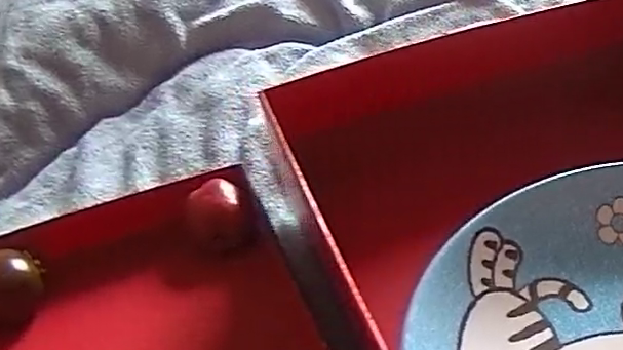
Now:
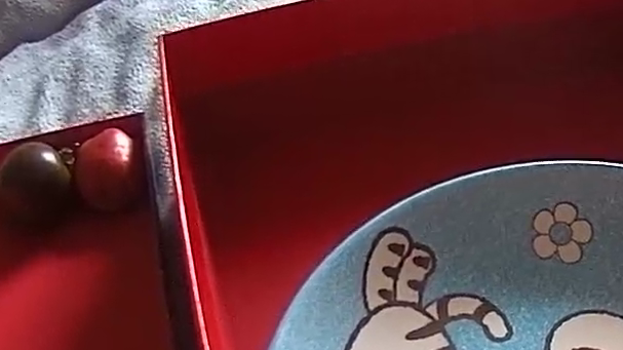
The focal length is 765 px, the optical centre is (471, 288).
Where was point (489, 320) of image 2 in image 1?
[572, 297]
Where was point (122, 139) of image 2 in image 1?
[227, 186]
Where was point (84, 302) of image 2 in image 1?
[215, 323]
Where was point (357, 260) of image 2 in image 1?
[461, 255]
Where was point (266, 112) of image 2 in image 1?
[355, 152]
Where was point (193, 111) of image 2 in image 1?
[304, 150]
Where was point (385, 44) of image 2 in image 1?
[449, 87]
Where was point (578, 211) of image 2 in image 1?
out of view
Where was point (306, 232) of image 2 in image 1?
[408, 244]
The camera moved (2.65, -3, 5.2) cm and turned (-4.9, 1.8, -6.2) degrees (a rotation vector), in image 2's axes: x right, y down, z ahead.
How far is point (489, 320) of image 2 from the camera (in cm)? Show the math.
Same point in image 1: (572, 297)
Lens distortion: small
Without the rotation = (572, 297) rotated by (4.9, -1.8, 6.2) degrees = (550, 241)
Shift in y = 241 - 320 = -79 px
Pixels from centre = 241 - 288 = -47 px
Depth = (focal length * move down - pixels from centre * move ahead) / shift = (765 * (-3) - (-47) * 5.2) / (-79) = (-2295 - (-244.4)) / (-79) = -2050.6 / (-79) = 26.0 cm
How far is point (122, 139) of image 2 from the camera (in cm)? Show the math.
Same point in image 1: (227, 186)
Lens distortion: too large to triangulate
Depth by eye ≈ 30.3 cm
